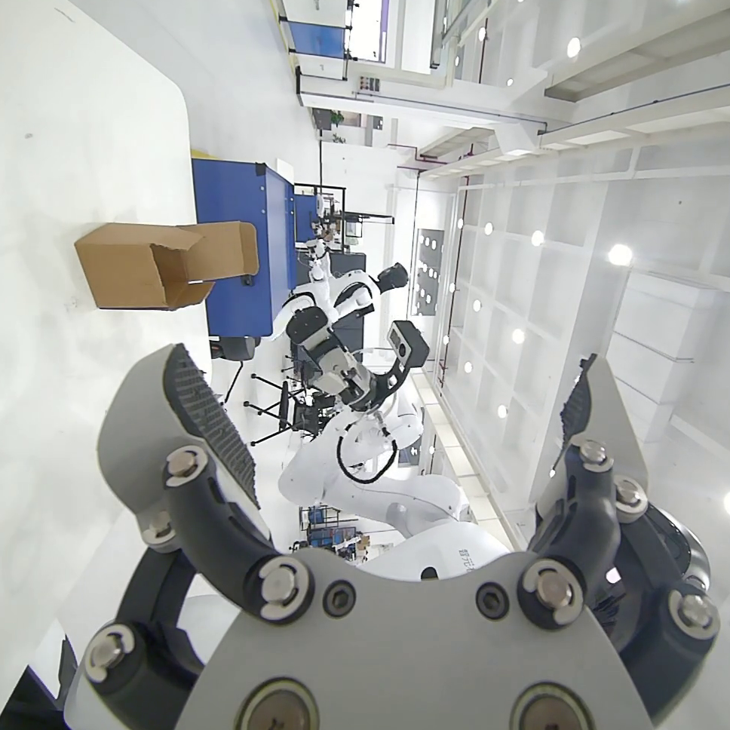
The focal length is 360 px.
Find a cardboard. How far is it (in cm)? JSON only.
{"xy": [136, 265], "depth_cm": 40.2}
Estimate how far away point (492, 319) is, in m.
6.661
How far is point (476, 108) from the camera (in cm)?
519.4
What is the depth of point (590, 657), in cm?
5.1
